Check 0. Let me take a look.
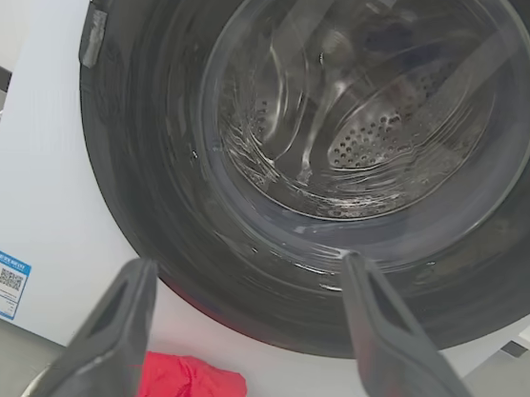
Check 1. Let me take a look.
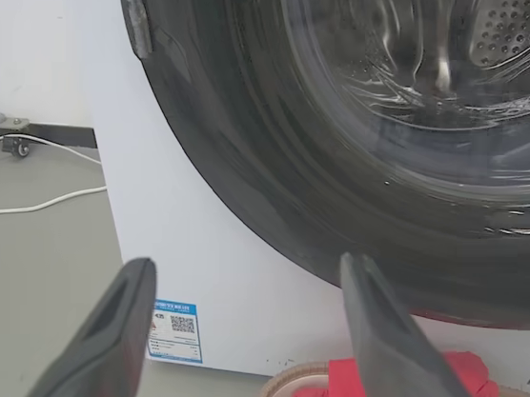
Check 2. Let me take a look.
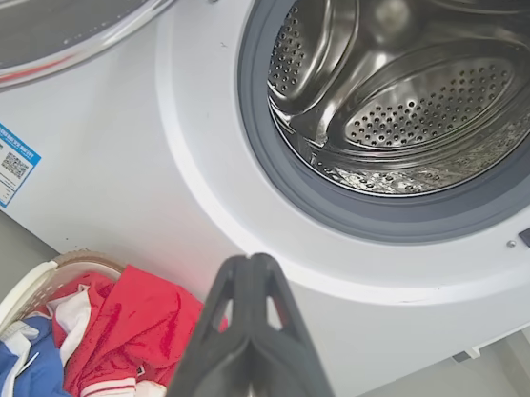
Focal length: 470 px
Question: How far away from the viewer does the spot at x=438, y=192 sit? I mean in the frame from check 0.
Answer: around 0.493 metres

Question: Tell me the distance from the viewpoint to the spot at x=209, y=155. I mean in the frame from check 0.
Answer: around 0.484 metres

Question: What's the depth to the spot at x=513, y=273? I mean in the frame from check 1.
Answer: around 0.364 metres

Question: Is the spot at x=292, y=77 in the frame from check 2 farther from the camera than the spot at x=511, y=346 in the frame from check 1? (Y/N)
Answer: Y

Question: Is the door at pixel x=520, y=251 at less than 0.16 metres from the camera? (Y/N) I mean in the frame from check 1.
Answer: N

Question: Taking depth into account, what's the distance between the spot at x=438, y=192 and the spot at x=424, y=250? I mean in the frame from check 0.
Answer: around 0.064 metres

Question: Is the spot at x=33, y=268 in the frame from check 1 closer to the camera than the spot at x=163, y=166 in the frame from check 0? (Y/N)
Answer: N

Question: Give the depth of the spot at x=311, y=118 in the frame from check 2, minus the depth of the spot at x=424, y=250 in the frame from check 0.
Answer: 0.383 metres

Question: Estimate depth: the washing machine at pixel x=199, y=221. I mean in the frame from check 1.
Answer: around 0.441 metres

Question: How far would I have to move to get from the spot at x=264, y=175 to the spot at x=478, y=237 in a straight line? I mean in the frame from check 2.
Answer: around 0.248 metres

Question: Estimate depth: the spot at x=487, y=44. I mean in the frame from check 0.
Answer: around 0.397 metres

